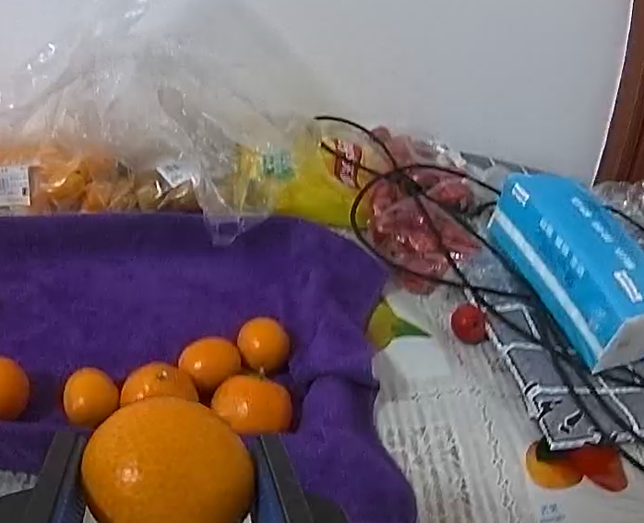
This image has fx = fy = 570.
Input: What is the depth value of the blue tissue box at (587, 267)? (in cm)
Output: approximately 36.9 cm
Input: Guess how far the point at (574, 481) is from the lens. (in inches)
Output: approximately 12.1 in
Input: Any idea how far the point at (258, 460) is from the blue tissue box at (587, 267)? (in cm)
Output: approximately 33.3 cm
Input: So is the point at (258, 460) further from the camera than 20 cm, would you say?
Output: no
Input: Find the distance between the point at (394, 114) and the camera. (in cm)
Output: approximately 58.5 cm
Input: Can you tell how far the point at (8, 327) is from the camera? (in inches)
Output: approximately 13.6 in
